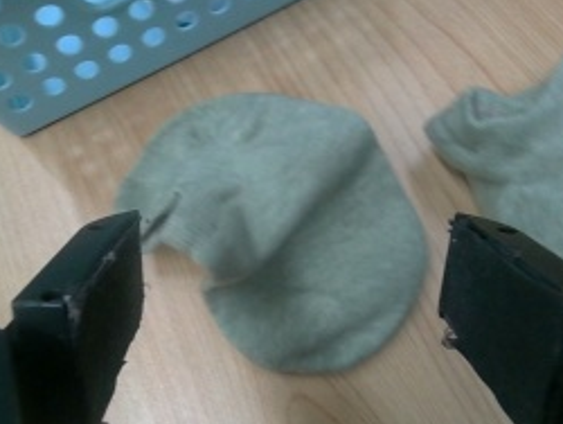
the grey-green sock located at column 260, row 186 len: 0.114 m
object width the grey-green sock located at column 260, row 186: 0.078 m
